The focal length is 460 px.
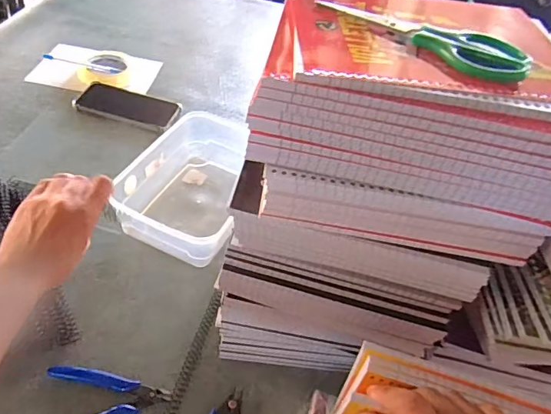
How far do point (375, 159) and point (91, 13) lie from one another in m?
0.976

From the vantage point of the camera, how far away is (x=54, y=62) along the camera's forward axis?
0.825 metres

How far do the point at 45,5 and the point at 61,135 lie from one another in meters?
0.483

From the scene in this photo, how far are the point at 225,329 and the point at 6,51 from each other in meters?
0.729

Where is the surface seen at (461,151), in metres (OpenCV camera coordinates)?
(0.108, -0.032, 0.281)

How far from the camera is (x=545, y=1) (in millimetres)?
1734

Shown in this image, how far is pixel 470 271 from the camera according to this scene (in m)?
0.348

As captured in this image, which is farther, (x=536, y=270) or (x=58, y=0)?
(x=58, y=0)

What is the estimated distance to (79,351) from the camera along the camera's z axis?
47.5 cm

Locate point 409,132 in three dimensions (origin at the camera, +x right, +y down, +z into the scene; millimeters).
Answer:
(78, -43, 278)

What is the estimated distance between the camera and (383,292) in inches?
15.69

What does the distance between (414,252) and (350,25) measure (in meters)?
0.169

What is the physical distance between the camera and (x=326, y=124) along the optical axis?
281mm

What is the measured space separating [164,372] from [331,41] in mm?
361

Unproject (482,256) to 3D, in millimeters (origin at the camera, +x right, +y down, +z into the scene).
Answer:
(151, 37, 351)

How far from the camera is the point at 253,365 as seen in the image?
0.495 m

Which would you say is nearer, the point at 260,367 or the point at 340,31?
the point at 340,31

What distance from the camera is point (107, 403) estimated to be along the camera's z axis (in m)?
0.443

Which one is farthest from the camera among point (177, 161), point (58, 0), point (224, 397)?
point (58, 0)

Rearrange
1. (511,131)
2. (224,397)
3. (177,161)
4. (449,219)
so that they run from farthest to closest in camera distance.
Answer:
(177,161) → (224,397) → (449,219) → (511,131)

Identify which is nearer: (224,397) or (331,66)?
(331,66)

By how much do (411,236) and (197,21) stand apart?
97.7 cm

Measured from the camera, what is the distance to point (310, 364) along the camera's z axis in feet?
1.548
